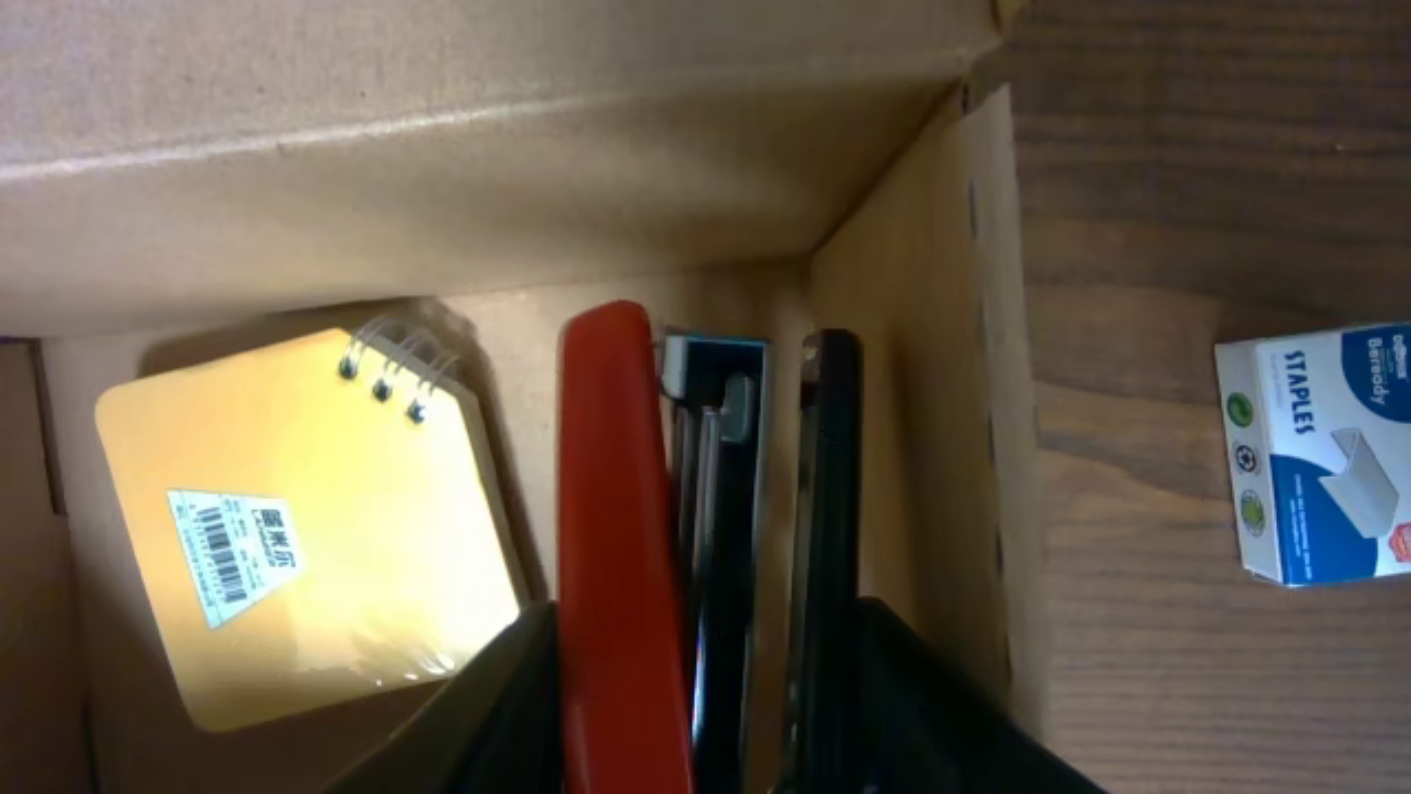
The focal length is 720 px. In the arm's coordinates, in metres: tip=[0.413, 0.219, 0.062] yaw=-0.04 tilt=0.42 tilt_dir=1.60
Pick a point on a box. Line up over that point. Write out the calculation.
Box: at (1315, 387)
Spot straight below the gripper: (697, 656)
Error right in the image: about 0.125 m
Error up in the image: about 0.036 m
Image right, in the arm's axes = (cos(yaw), sin(yaw)) = (cos(-0.04), sin(-0.04)) = (0.999, -0.040)
Image up, in the arm's axes = (-sin(yaw), cos(yaw)) = (0.040, 0.999)
Move = error right * image right + error up * image up = 0.125 * (0.999, -0.040) + 0.036 * (0.040, 0.999) = (0.126, 0.031) m
Goal = tip + move = (0.413, 0.219) + (0.126, 0.031) = (0.539, 0.250) m
Distance to move = sqrt(0.126^2 + 0.031^2) = 0.130 m
Lined up before moving (within 0.02 m)? 0.130 >= 0.02, so no
